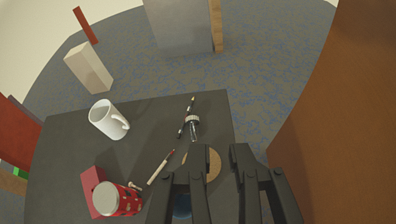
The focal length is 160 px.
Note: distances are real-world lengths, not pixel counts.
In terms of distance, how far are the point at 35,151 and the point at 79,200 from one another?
1.442ft

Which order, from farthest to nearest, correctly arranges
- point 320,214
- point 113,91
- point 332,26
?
point 113,91
point 320,214
point 332,26

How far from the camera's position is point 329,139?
371 millimetres

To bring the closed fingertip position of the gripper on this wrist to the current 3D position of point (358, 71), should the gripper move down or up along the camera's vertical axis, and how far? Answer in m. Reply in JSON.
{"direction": "up", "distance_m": 0.119}

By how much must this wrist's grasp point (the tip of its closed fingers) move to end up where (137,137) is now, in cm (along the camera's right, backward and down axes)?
(-19.0, -34.2, 5.1)

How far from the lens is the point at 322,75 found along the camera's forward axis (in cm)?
38.2

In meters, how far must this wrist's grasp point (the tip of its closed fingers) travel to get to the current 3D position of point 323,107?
0.496

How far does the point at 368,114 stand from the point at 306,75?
149.4cm

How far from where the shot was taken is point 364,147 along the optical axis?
0.218 meters

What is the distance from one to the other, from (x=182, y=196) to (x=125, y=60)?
7.025 feet

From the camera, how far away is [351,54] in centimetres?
23.9

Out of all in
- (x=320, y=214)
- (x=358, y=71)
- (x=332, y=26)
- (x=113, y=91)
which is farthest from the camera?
(x=113, y=91)

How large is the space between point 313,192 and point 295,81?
1255 millimetres

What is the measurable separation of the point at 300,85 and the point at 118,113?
5.226 ft

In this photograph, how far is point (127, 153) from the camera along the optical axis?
414 mm

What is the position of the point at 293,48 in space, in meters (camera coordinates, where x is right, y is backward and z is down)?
(1.239, -1.681, -0.827)

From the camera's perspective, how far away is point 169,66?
1738 mm

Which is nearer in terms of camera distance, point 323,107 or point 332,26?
point 332,26

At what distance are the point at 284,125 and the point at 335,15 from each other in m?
0.582

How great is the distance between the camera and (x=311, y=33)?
1875 millimetres

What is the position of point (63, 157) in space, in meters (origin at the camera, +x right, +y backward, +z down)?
(-0.510, -0.428, 0.172)

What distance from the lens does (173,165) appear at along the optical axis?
38.0 centimetres

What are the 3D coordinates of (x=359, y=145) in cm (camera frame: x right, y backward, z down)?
(40.0, -23.9, 8.4)

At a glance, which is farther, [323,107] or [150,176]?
[323,107]

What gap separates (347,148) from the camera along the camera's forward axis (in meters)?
0.286

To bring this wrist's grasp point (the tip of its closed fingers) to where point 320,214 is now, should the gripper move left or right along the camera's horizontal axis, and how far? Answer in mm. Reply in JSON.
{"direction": "right", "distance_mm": 429}
